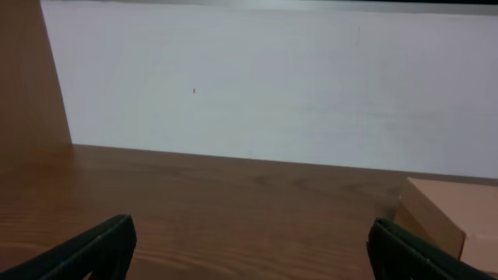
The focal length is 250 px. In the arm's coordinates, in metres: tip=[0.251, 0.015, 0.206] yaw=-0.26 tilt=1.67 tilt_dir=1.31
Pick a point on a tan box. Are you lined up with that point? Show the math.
Tan box: pixel (447, 212)
Going straight down, the gripper lands: below the picture
Error right in the picture ≈ 0.241 m
Error up in the picture ≈ 0.172 m
Picture right, in the arm's axes = (cos(yaw), sin(yaw)) = (cos(-0.26), sin(-0.26)) = (0.966, -0.257)
Picture up, in the arm's axes = (-sin(yaw), cos(yaw)) = (0.257, 0.966)
Move = error right · picture right + error up · picture up = 0.241 · (0.966, -0.257) + 0.172 · (0.257, 0.966) = (0.277, 0.104) m
New position = tip + move = (0.251, 0.015) + (0.277, 0.104) = (0.528, 0.119) m
Length of the move = √(0.277² + 0.104²) = 0.296 m
Lined up (within 0.02 m)? 0.296 ≥ 0.02, so no
